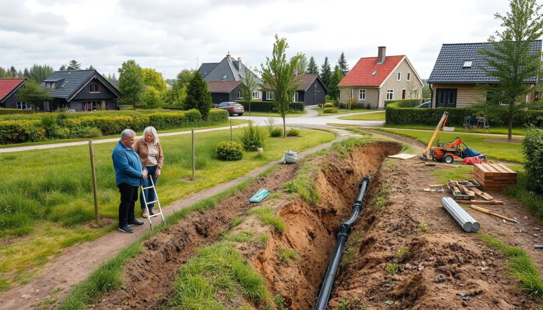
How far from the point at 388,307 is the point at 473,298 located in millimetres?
1127

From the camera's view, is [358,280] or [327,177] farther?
[327,177]

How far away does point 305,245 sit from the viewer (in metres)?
8.93

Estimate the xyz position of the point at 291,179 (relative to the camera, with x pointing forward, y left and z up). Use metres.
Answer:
(11.56, -0.60, -0.76)

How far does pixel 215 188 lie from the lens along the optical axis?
11.1 metres

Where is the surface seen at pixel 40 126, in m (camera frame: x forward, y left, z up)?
(19.05, 11.53, 1.43)

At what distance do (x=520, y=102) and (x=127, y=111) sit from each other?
25078mm

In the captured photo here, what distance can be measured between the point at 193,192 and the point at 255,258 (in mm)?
4511

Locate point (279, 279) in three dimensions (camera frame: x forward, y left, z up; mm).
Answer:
(6926, -149, -2263)

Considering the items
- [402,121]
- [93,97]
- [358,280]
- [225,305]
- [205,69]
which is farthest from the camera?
[205,69]

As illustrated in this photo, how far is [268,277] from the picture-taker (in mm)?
6660

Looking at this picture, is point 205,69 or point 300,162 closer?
point 300,162

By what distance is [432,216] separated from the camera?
817cm

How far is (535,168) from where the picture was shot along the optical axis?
9227 millimetres

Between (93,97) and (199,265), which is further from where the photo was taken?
(93,97)

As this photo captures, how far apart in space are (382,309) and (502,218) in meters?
4.20

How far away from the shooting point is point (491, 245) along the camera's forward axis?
6.57 meters

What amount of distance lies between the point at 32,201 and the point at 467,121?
25.1 meters

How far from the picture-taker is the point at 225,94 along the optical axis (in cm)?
5291

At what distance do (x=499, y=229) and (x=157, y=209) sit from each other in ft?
24.3

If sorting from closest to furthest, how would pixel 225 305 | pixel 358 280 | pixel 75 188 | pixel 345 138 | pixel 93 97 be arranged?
pixel 225 305
pixel 358 280
pixel 75 188
pixel 345 138
pixel 93 97

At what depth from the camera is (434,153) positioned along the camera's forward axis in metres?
14.1

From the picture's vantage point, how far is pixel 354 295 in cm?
612
